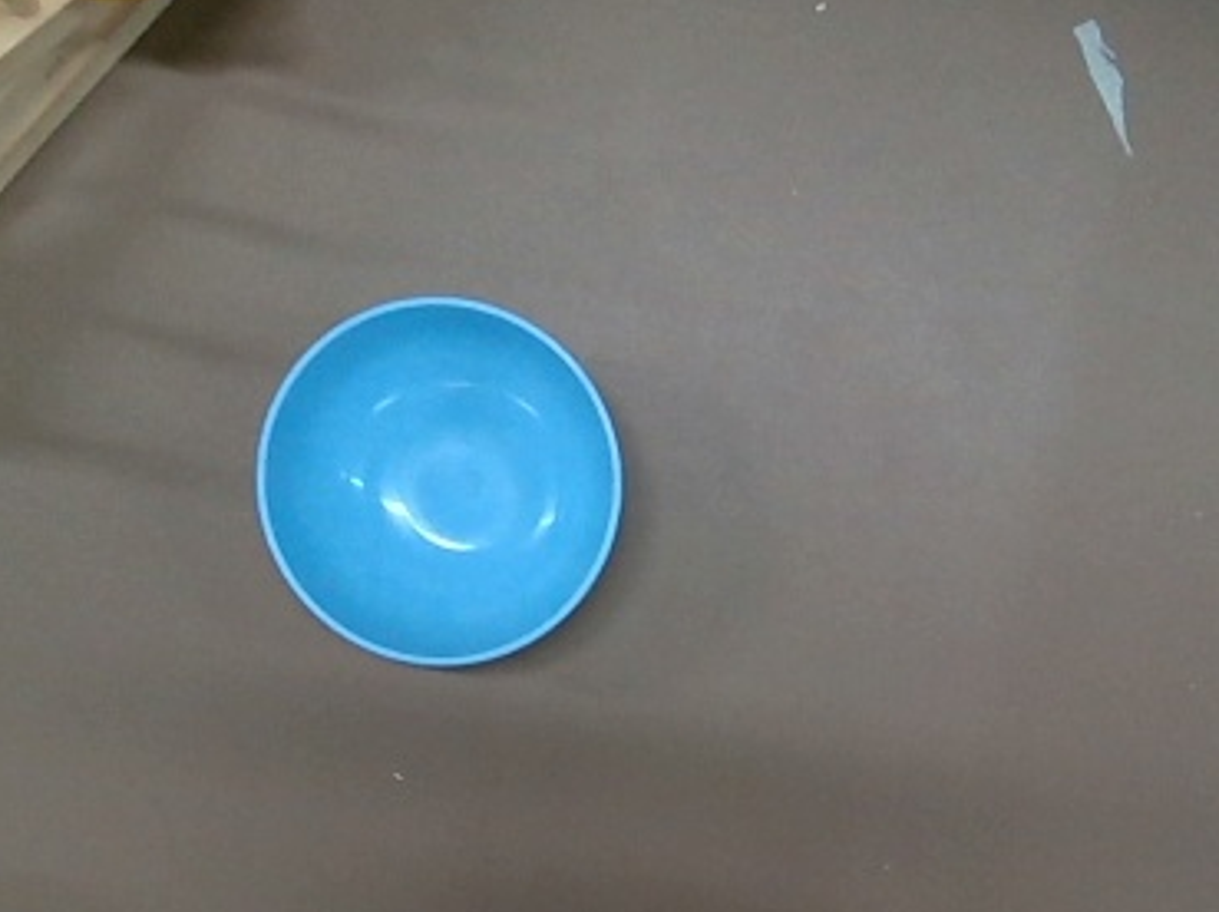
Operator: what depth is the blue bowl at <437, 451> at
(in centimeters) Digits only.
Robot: 50.9
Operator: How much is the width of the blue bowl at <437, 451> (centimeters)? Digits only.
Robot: 13.4
